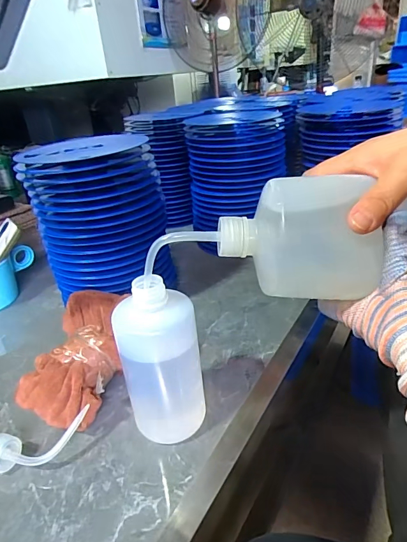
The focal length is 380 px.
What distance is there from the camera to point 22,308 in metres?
0.622

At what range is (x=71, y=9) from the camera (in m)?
2.307

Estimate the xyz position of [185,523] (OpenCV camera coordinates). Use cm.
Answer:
(-1.4, 20.0, 30.0)

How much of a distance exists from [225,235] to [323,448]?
0.702 m

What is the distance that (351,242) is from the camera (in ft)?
0.885

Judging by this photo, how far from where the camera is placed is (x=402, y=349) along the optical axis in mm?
234

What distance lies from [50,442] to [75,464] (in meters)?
0.037

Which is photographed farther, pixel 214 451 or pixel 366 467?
pixel 366 467

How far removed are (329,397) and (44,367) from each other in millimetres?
721

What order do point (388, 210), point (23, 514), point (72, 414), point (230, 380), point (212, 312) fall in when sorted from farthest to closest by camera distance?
point (212, 312), point (230, 380), point (72, 414), point (23, 514), point (388, 210)

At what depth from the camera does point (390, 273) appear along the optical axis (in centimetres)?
25.0

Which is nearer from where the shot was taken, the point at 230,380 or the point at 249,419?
the point at 249,419

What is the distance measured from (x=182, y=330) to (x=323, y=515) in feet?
2.063

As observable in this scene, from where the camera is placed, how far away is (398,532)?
1.219 ft

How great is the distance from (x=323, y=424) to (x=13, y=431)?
669mm

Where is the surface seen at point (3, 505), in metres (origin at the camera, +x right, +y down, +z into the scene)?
(-0.171, 0.201, 0.323)

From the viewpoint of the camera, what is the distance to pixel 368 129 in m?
2.041

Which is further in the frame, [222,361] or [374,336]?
[222,361]

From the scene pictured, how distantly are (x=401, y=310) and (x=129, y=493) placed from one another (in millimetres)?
265

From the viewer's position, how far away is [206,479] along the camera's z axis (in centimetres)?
32.8

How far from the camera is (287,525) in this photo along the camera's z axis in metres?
0.702

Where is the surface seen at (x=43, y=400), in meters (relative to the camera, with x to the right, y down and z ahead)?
(-0.156, 0.126, 0.368)

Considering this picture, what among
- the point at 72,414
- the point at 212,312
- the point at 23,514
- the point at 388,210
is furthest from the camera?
the point at 212,312
